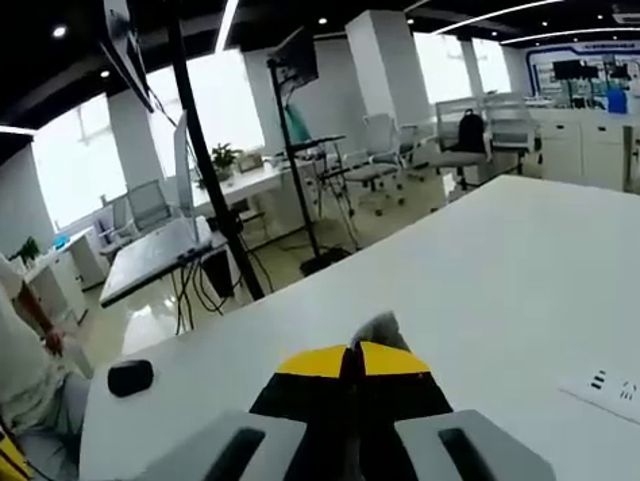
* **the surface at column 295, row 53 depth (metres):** 1.40
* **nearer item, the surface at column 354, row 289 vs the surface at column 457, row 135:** surface at column 354, row 289
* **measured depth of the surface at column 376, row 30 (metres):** 3.26
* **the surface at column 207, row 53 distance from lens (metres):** 3.60
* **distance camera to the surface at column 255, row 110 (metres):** 4.17
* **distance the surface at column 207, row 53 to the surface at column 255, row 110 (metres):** 1.32
